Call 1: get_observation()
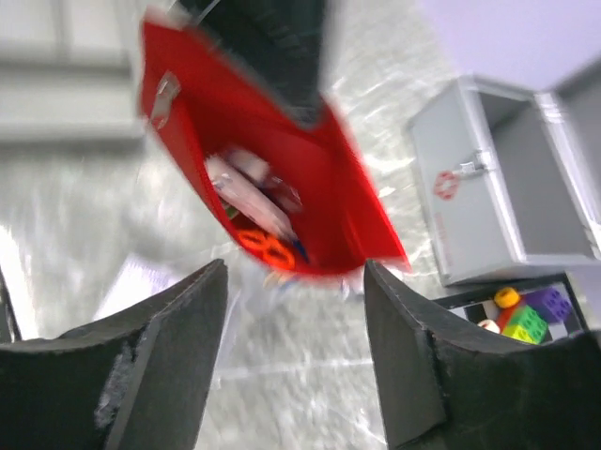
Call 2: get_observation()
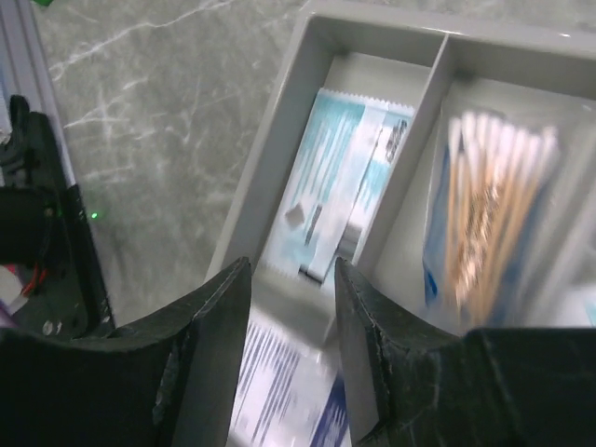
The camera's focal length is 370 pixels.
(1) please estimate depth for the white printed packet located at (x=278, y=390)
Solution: Around 0.181m.
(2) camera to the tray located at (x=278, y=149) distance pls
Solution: Depth: 0.203m.
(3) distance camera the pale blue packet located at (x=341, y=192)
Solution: 0.195m, roughly.
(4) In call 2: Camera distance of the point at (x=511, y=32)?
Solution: It's roughly 0.133m from the lens.
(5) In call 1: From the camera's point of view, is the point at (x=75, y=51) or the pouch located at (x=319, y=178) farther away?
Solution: The point at (x=75, y=51) is further away.
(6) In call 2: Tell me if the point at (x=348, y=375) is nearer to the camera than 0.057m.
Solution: Nope.
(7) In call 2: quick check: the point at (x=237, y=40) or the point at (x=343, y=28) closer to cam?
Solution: The point at (x=343, y=28), I think.
